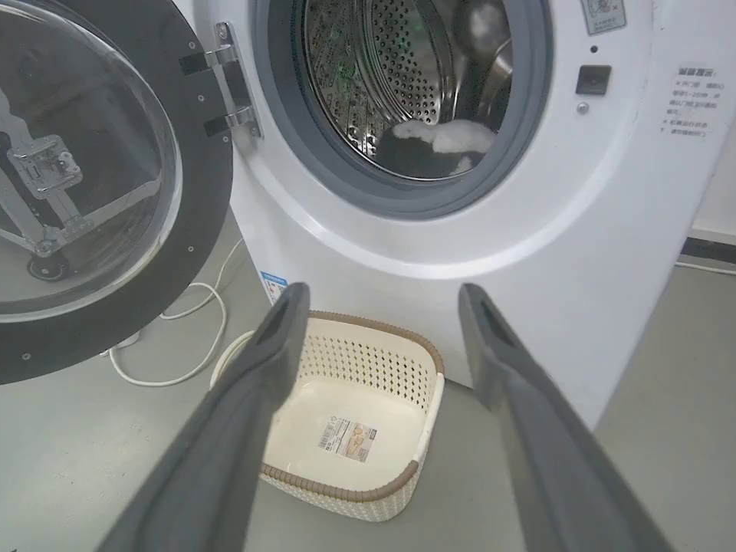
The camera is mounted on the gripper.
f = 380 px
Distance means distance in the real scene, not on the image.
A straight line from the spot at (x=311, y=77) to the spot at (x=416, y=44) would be 0.27 m long.
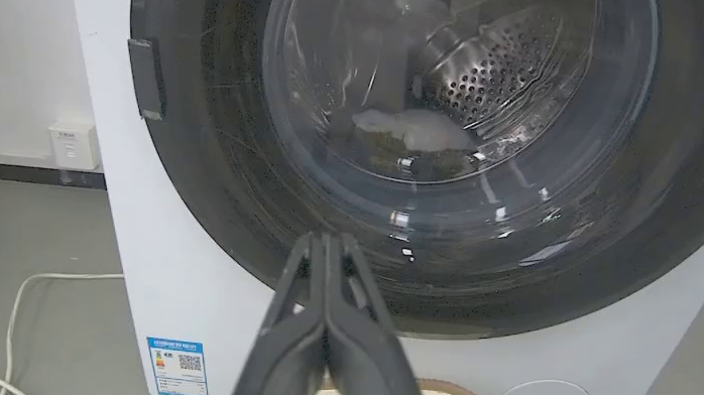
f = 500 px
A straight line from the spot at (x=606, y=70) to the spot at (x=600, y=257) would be 0.15 m long.
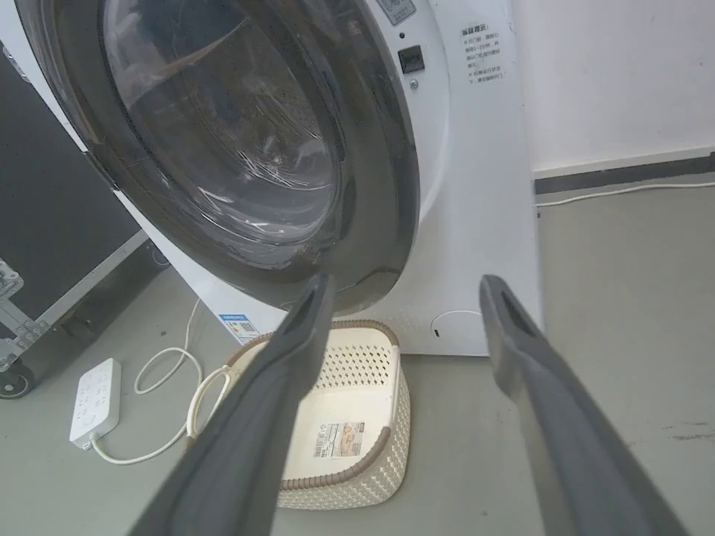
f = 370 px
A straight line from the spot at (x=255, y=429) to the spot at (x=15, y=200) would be 1.26 m long.
